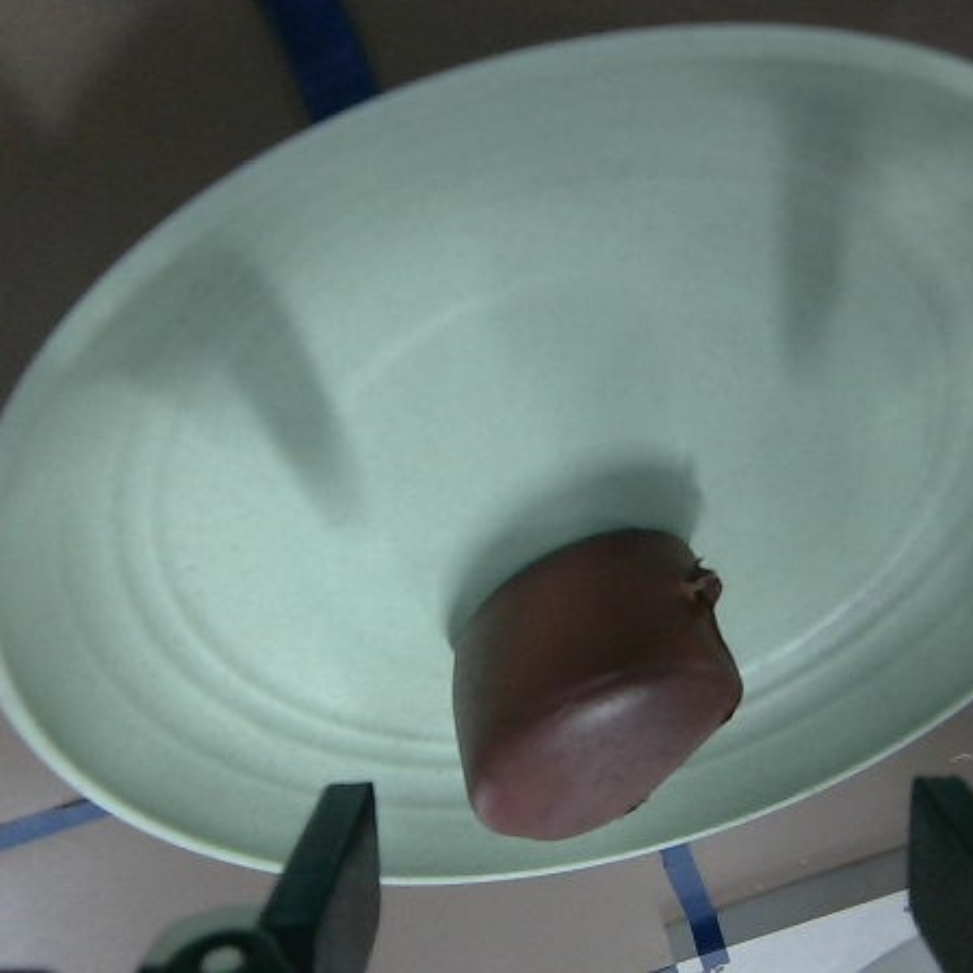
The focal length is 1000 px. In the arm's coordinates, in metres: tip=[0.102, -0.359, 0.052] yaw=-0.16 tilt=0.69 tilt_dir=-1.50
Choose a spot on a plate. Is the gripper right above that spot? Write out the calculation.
Plate: at (807, 302)
Going straight down, the gripper lands at: (617, 739)
Offset right in the image ≈ 0.038 m
Offset up in the image ≈ 0.058 m
Image right, in the arm's axes = (cos(yaw), sin(yaw)) = (cos(-0.16), sin(-0.16)) = (0.987, -0.159)
Image up, in the arm's axes = (-sin(yaw), cos(yaw)) = (0.159, 0.987)
Move = offset right × image right + offset up × image up = 0.038 × (0.987, -0.159) + 0.058 × (0.159, 0.987) = (0.047, 0.051) m
Target = tip + move = (0.102, -0.359) + (0.047, 0.051) = (0.149, -0.308) m
Length of the move = √(0.047² + 0.051²) = 0.069 m
Lined up (within 0.02 m)? 0.069 ≥ 0.02, so no
